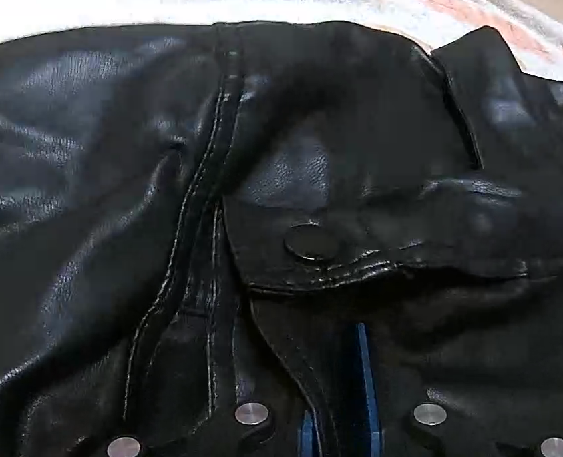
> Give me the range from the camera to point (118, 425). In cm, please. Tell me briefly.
About 8.3 centimetres.
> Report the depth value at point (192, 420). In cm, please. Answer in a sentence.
The camera is 9.4 centimetres from point (192, 420).
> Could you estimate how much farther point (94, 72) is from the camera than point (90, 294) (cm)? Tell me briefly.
Approximately 4.1 centimetres.
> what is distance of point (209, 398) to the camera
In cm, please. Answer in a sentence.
It's 9.8 centimetres away.
